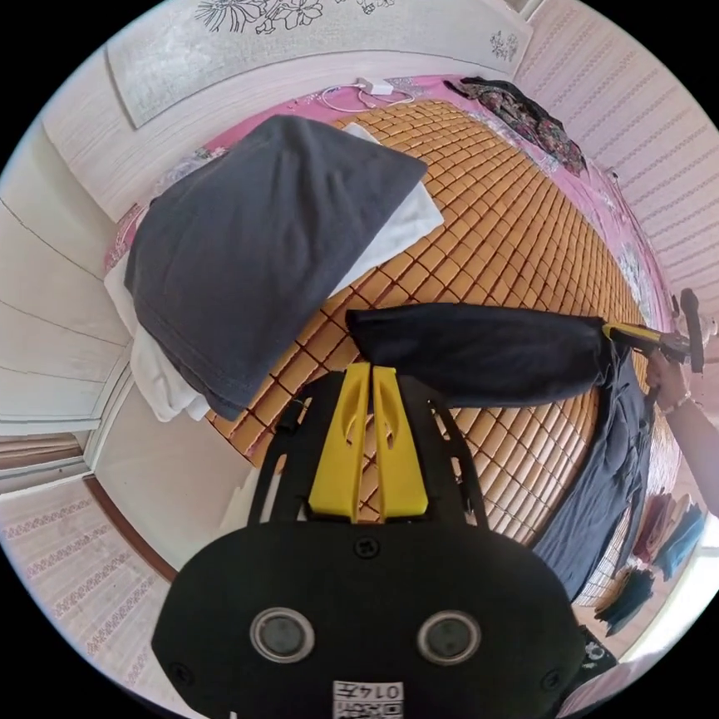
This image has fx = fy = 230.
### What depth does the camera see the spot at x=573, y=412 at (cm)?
26.9cm

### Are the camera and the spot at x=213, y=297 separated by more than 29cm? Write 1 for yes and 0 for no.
0

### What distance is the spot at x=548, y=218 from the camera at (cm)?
34.2cm

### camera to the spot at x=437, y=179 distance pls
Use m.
0.304m

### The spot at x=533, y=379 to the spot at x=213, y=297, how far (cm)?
38.2cm

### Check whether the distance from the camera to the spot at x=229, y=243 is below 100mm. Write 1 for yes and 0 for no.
0

